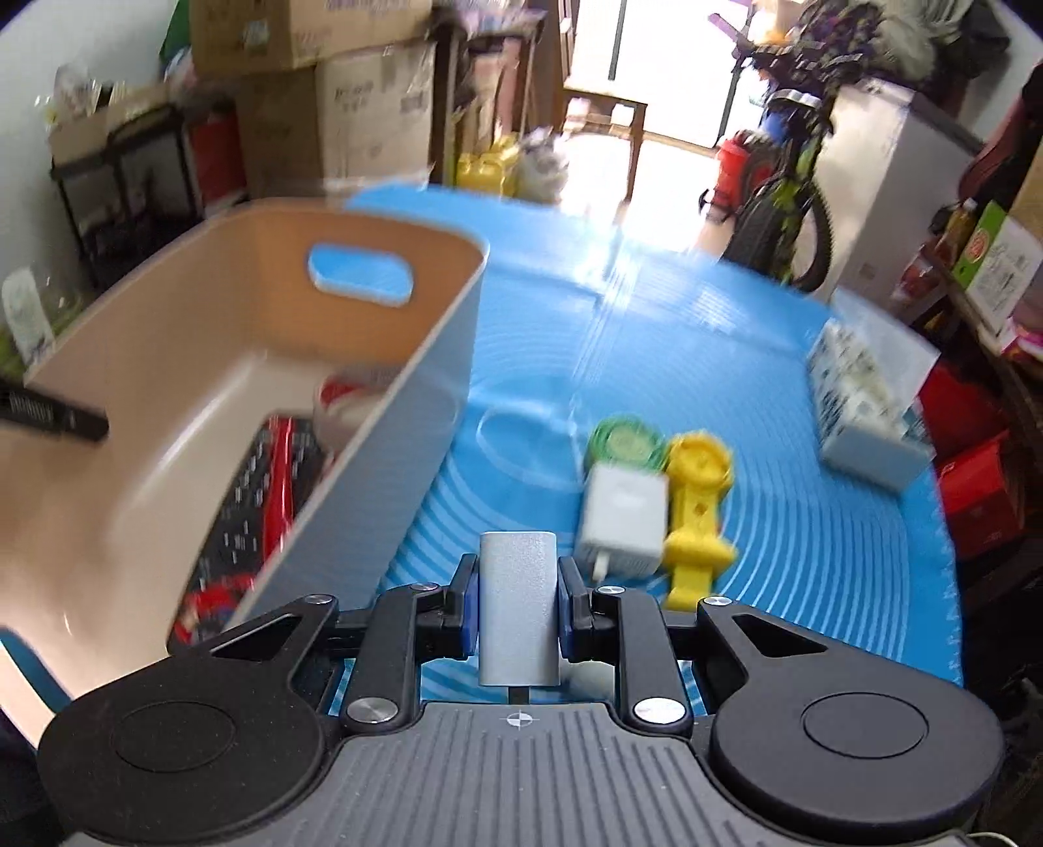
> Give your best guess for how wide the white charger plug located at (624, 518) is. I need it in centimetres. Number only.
4.6
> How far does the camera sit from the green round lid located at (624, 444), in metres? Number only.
0.287
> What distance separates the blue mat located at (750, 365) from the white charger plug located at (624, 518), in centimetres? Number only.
22.4
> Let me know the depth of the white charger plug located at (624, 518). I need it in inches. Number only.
9.6
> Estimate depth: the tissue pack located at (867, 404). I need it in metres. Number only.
0.287
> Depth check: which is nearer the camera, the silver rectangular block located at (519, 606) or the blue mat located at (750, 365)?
silver rectangular block
